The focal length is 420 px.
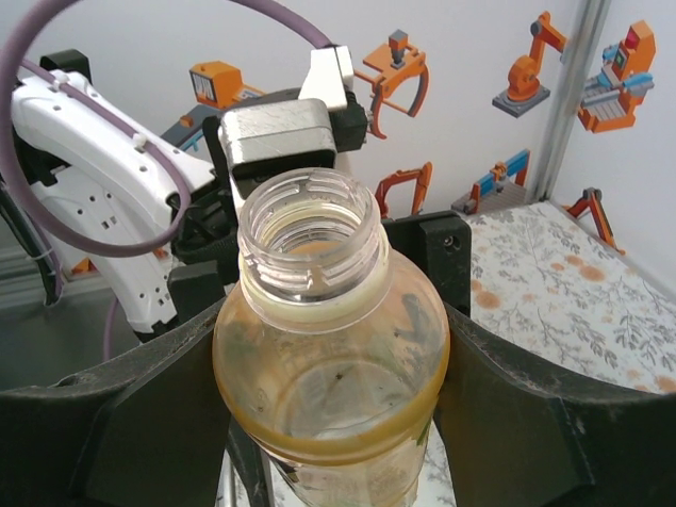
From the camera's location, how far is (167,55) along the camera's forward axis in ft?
2.064

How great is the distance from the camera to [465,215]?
38.15 inches

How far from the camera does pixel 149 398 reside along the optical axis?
74 mm

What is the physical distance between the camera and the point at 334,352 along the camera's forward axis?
0.101 metres

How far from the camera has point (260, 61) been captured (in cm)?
66.5

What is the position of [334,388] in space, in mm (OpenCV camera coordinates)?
(-1, 32, 101)

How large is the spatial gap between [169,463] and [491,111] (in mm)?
869

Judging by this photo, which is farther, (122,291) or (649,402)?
(122,291)

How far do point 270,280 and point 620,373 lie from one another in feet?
2.128

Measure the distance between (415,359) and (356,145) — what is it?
0.102 m

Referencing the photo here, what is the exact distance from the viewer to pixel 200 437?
101 mm

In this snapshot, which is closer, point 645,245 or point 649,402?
point 649,402

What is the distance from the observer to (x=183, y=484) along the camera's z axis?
91 millimetres

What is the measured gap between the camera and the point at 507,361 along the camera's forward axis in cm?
8.8

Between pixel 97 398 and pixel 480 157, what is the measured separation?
3.005ft

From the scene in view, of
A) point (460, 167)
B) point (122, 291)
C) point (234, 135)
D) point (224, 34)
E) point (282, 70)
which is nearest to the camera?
point (234, 135)

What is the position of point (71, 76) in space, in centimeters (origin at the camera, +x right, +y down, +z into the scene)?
(-23.0, -15.3, 35.8)

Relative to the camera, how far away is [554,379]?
7.6 cm

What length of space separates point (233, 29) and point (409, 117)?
34.1 centimetres

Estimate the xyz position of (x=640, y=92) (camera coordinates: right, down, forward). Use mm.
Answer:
(509, -271, 695)

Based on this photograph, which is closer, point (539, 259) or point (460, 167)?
point (539, 259)

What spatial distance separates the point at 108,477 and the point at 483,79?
33.42 inches

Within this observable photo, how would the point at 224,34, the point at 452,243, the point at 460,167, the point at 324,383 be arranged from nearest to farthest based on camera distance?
the point at 324,383, the point at 452,243, the point at 224,34, the point at 460,167
